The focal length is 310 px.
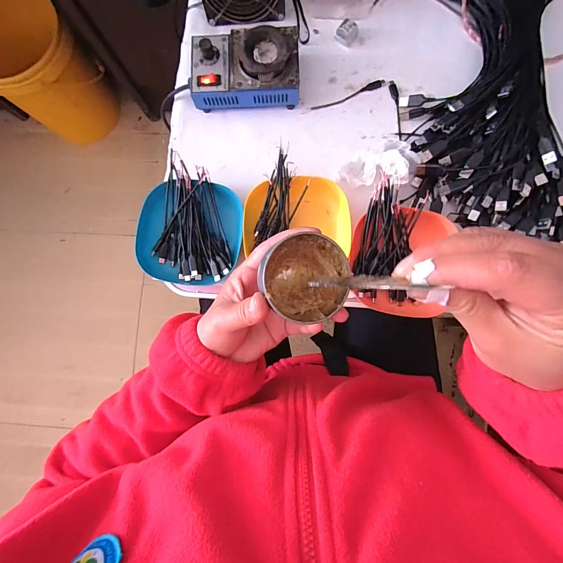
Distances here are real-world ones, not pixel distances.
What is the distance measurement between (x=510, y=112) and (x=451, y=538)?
1.481ft

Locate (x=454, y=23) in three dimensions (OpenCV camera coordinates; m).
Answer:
(0.256, -0.382, 0.461)

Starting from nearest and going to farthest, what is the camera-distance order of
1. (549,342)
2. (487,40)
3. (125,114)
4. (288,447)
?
1. (549,342)
2. (288,447)
3. (487,40)
4. (125,114)

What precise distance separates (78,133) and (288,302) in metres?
1.10

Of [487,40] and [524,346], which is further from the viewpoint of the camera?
[487,40]

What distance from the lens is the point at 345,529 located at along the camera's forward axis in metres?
0.18

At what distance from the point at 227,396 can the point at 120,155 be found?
1030mm

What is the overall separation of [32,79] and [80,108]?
0.14 metres

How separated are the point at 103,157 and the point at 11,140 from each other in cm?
33.4

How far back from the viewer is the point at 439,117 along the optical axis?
16.91 inches

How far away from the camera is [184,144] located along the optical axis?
18.07 inches

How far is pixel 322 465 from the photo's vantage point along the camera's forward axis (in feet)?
0.70

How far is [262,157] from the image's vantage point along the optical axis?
453mm

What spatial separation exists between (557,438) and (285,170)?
14.38 inches

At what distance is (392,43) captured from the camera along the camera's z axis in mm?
469

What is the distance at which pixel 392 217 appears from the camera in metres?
0.40

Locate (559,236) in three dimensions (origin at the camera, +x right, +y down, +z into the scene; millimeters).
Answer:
(365, -59, 408)

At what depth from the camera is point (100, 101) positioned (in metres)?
0.94

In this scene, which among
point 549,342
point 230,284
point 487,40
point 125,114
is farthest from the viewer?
point 125,114

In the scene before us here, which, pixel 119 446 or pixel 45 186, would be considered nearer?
pixel 119 446

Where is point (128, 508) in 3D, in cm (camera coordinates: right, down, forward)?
(-10.0, 14.8, 20.2)

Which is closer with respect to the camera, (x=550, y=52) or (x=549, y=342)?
(x=549, y=342)

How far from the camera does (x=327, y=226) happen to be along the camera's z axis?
1.425ft
